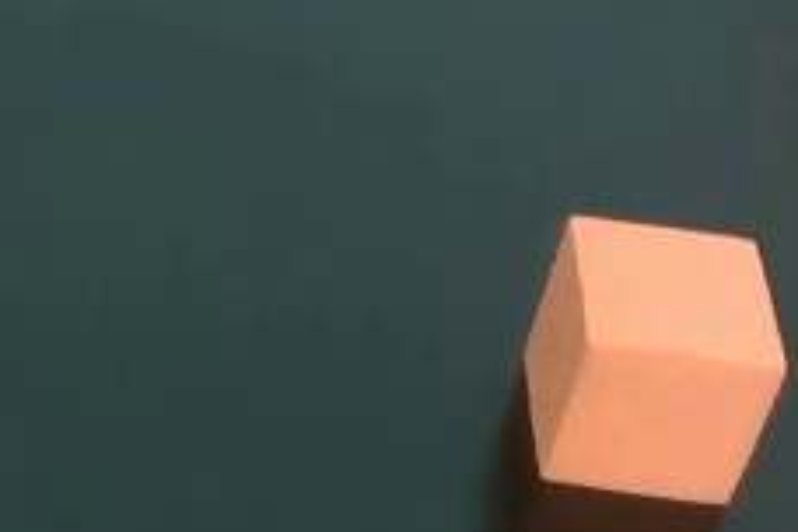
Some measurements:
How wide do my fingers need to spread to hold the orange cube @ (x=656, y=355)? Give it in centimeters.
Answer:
5.1 cm.
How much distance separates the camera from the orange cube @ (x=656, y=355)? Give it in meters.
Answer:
0.382 m.
